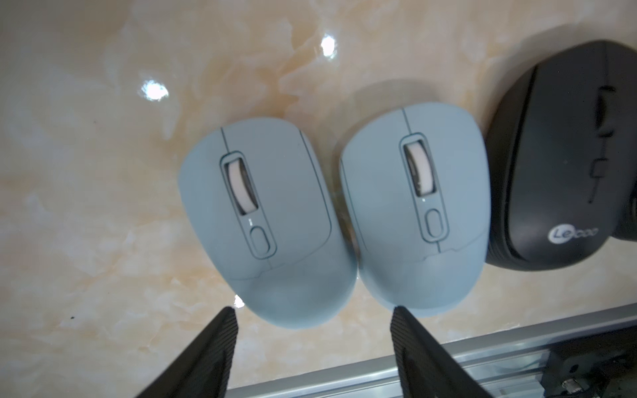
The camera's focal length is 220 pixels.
- range to the round white logo: 9.3 cm
- the light blue oval plastic mouse at pixel <414, 169> width: 5.5 cm
- sensor-to-light blue oval plastic mouse at pixel <414, 169> distance: 8.3 cm
- length (the light blue oval plastic mouse at pixel <414, 169>): 8.6 cm
